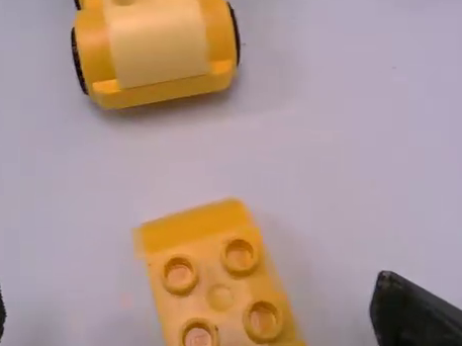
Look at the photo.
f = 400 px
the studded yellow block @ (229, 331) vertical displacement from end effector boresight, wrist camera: 4 mm down
